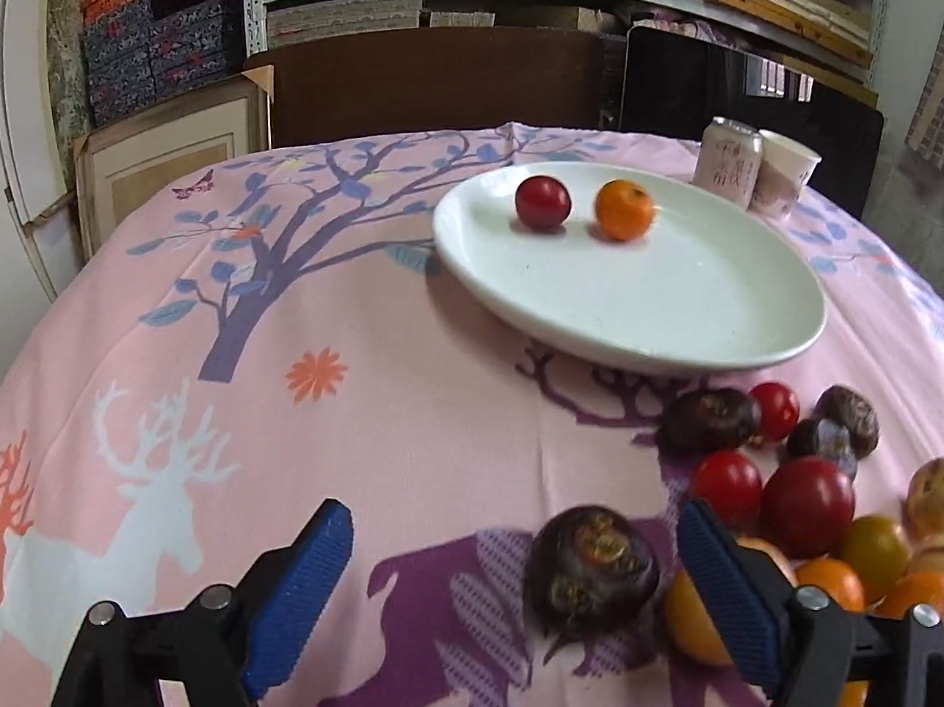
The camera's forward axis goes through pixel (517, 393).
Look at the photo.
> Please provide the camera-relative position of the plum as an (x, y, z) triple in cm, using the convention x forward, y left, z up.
(28.7, -2.0, 12.4)
